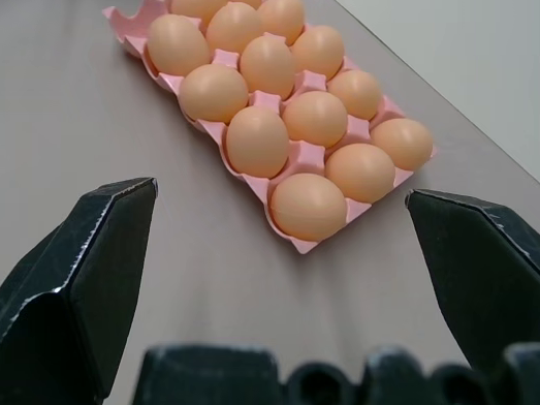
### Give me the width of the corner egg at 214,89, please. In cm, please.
I'd estimate 4.3cm.

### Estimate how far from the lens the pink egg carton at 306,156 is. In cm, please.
It's about 25.1cm away.

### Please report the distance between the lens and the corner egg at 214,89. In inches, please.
It's roughly 9.8in from the lens.

